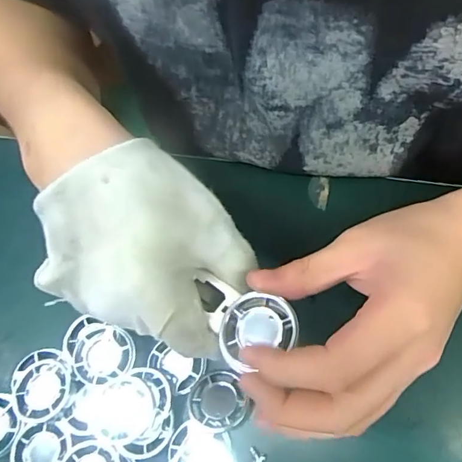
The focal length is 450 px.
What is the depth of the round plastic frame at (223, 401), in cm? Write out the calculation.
Endpoints: (187, 403), (251, 403)
Physical size ≈ 4.2 cm
Apparent size = 251 - 187 = 64 px
Distance from the camera = focal length × physical size / apparent size = 450 × 4.2 / 64 = 29.5 cm
